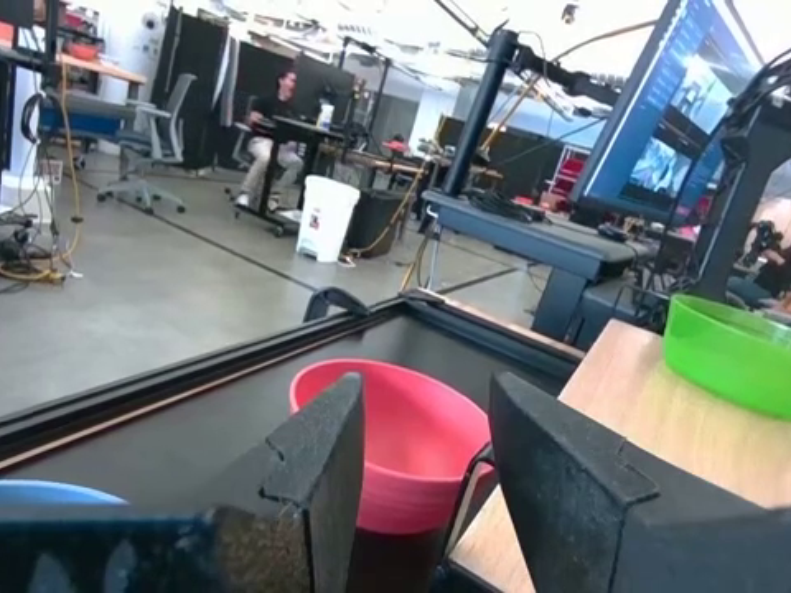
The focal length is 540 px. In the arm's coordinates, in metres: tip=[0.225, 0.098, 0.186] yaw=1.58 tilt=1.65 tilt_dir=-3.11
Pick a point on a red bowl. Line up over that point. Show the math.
Red bowl: pixel (393, 435)
Where the gripper would land: below the picture
Error right in the picture ≈ 0.043 m
Error up in the picture ≈ 0.283 m
Picture right, in the arm's axes = (cos(yaw), sin(yaw)) = (cos(1.58), sin(1.58)) = (-0.009, 1.000)
Picture up, in the arm's axes = (-sin(yaw), cos(yaw)) = (-1.000, -0.009)
Move = error right × picture right + error up × picture up = 0.043 × (-0.009, 1.000) + 0.283 × (-1.000, -0.009) = (-0.283, 0.040) m
Goal = tip + move = (0.225, 0.098) + (-0.283, 0.040) = (-0.058, 0.138) m
Length of the move = √((-0.283)² + 0.040²) = 0.286 m
Lined up to begin with (within 0.02 m)? 0.286 ≥ 0.02, so no
